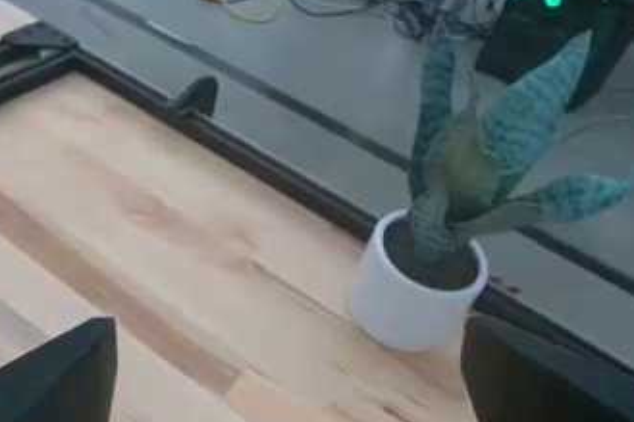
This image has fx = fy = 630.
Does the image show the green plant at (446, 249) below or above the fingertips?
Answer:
above
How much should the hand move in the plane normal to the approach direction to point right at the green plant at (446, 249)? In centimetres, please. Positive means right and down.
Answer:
[14.9, 12.1]
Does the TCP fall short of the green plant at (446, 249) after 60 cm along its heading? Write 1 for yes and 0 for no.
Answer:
0
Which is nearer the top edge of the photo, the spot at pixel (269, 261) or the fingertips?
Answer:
the spot at pixel (269, 261)
